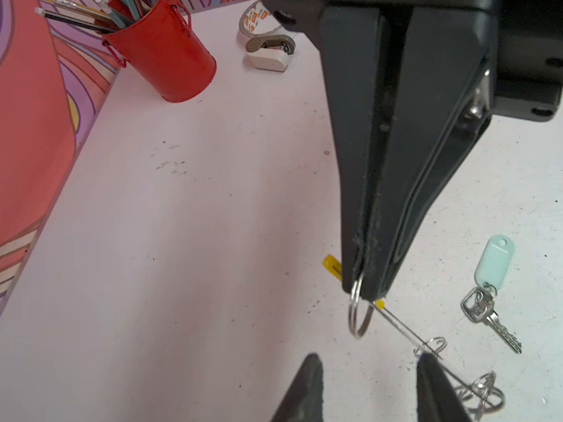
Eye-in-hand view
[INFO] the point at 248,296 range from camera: 37.1 centimetres
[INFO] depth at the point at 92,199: 53.7 centimetres
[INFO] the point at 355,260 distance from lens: 10.6 centimetres
